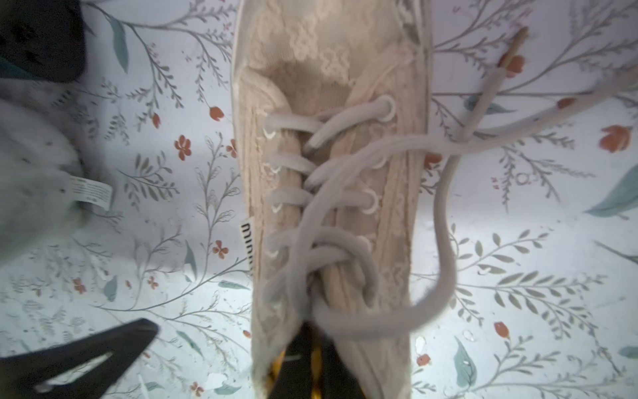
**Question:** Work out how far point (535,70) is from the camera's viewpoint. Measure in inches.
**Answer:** It's 4.2 inches away.

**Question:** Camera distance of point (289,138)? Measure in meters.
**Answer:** That's 0.086 meters.

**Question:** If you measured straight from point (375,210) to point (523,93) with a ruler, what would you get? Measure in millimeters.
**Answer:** Around 100 millimeters, point to point.

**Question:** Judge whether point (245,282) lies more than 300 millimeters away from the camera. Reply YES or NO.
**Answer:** NO

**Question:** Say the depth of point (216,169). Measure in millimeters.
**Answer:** The depth is 168 millimeters.

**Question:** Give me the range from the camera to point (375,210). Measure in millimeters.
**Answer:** The depth is 83 millimeters.

